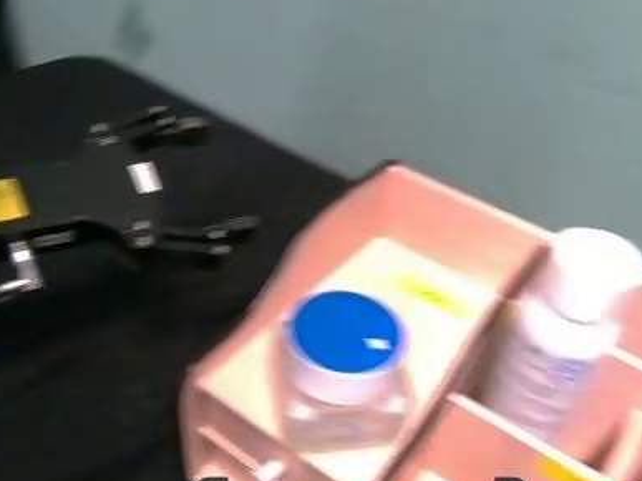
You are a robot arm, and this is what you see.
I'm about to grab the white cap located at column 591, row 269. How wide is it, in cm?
approx. 3.6 centimeters
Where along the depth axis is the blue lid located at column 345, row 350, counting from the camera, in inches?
approx. 11.0 inches
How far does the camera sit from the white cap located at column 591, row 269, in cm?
approx. 25.9 centimeters
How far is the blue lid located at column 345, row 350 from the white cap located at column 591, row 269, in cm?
approx. 10.5 centimeters
